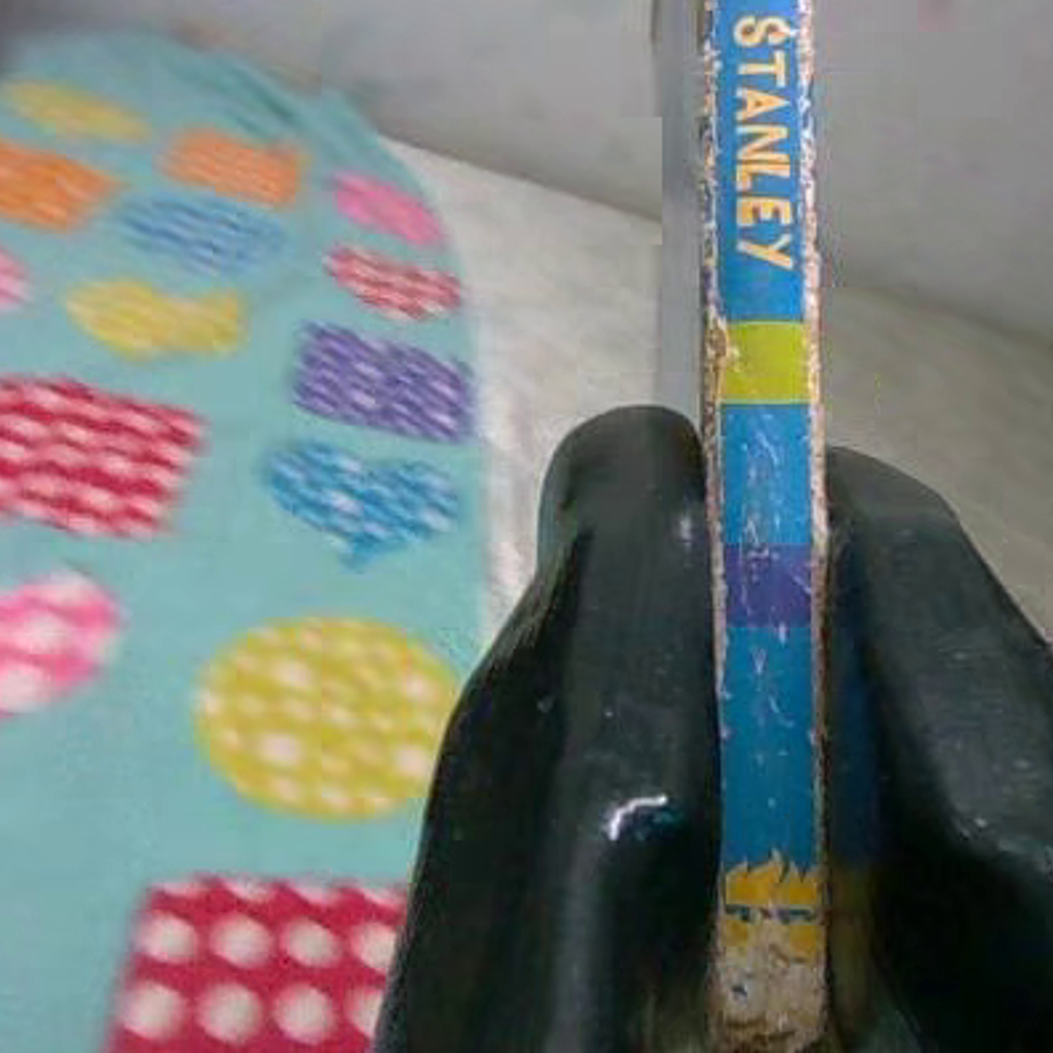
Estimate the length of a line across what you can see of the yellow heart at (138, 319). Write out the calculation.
Real size ≈ 11.3 cm
Opposite edges: (75, 319), (245, 319)
Size in the image = 245 − 75 = 170 px
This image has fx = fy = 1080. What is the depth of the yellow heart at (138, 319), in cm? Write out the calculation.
Distance = focal length × real size / size in the image = 1080 × 11.3 / 170 = 71.8 cm
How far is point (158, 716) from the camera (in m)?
0.49
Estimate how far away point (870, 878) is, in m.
0.06
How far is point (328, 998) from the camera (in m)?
0.41
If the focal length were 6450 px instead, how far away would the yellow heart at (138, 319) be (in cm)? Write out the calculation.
Distance = focal length × real size / size in the image = 6450 × 11.3 / 170 = 428.7 cm
